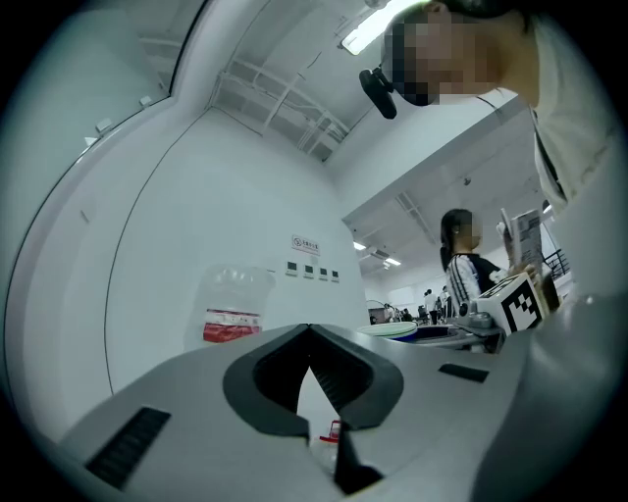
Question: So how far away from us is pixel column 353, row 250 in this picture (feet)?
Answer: 5.2 ft

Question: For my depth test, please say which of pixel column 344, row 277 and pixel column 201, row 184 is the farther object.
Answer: Pixel column 344, row 277

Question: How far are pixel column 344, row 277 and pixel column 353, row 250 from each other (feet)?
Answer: 1.4 ft

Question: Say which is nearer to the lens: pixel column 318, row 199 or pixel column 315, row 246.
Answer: Pixel column 315, row 246

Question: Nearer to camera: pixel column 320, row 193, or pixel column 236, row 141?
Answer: Pixel column 236, row 141

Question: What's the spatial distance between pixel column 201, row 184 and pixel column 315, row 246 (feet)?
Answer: 3.0 ft

